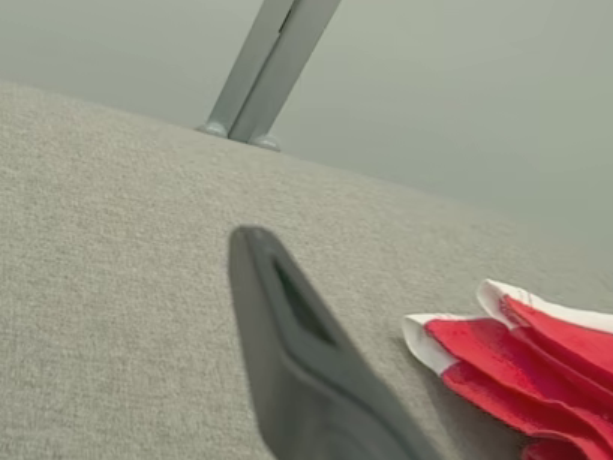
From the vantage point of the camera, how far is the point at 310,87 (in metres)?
0.78

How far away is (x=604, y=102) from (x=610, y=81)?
25mm

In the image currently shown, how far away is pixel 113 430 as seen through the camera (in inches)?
8.60

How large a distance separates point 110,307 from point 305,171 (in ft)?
0.73

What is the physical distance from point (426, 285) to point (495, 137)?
52.5 cm

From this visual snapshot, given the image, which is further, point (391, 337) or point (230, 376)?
point (391, 337)

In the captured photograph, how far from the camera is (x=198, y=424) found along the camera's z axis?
9.41 inches

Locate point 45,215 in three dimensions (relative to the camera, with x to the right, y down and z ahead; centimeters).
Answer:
(-10.2, -0.6, 28.4)

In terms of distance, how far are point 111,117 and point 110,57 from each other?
11.74 inches

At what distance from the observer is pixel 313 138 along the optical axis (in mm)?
813

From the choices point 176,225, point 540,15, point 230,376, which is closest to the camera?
point 230,376

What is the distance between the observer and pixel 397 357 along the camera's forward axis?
0.32 metres

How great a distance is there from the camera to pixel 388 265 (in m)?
0.39

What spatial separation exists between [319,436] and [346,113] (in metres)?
0.74

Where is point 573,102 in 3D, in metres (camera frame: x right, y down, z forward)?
(0.266, -0.135, 0.885)

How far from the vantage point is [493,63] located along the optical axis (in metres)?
0.83

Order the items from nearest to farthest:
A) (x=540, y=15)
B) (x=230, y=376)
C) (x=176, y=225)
(x=230, y=376)
(x=176, y=225)
(x=540, y=15)

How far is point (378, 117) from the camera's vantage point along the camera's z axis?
0.82 meters

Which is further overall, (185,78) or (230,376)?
(185,78)

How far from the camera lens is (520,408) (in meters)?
0.32

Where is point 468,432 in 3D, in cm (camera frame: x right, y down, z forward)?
(6.0, 7.9, 32.2)

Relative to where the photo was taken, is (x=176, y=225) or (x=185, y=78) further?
(x=185, y=78)

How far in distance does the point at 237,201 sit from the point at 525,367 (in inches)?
5.58
